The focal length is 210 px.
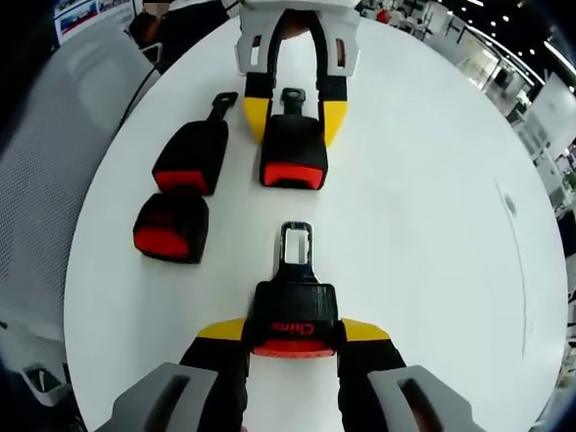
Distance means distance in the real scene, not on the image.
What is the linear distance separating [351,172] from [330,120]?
0.053m

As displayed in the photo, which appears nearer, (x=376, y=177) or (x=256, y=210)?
(x=256, y=210)

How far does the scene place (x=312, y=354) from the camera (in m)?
0.100

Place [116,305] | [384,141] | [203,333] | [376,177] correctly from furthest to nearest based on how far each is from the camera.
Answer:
1. [384,141]
2. [376,177]
3. [116,305]
4. [203,333]

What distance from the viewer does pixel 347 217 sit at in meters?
0.168

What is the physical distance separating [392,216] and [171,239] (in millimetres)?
179

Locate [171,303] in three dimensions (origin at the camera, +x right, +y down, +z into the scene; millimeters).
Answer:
(-86, 64, 127)

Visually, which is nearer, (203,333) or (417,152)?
(203,333)

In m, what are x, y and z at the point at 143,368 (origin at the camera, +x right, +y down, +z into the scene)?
(-0.114, 0.120, 0.099)

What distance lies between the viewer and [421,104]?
283 mm

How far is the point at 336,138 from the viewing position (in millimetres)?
208

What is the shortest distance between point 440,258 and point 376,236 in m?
0.077

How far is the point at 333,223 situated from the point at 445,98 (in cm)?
48.2

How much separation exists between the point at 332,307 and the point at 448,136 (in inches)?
13.13

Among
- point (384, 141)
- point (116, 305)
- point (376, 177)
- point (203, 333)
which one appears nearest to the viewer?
point (203, 333)

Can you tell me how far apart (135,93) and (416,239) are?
426 mm

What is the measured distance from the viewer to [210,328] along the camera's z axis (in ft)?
0.282

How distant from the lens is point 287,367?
11.6cm

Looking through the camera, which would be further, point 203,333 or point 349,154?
point 349,154

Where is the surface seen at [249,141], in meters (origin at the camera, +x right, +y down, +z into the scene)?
(-0.038, -0.074, 0.196)

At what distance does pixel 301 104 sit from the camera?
0.220 meters

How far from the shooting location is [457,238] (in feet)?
0.557

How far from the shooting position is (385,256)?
0.156 meters
